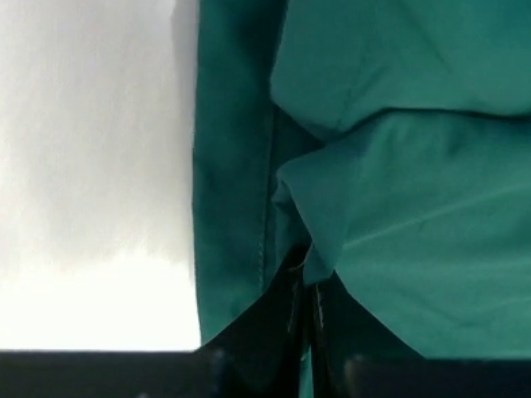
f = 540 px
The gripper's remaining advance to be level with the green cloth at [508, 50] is 1.4 in.
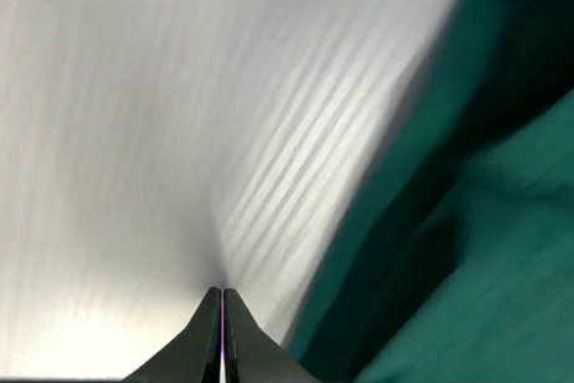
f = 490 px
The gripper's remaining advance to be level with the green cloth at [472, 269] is 0.2 in.
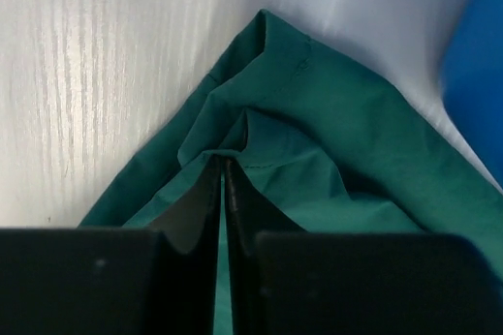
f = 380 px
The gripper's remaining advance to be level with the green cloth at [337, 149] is 0.4 in.
